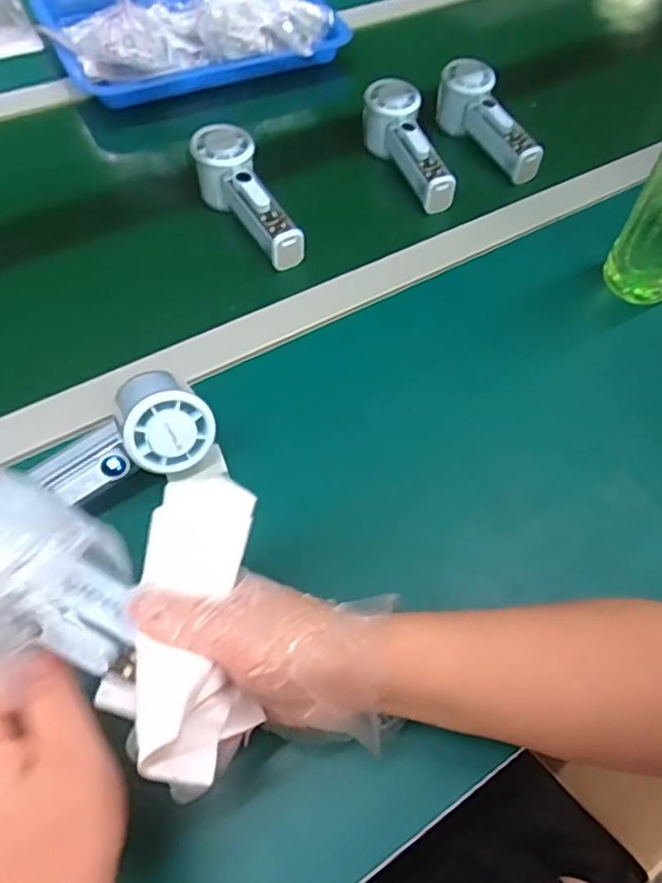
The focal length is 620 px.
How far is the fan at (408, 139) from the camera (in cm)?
64.5
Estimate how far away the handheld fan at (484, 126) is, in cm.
68.1
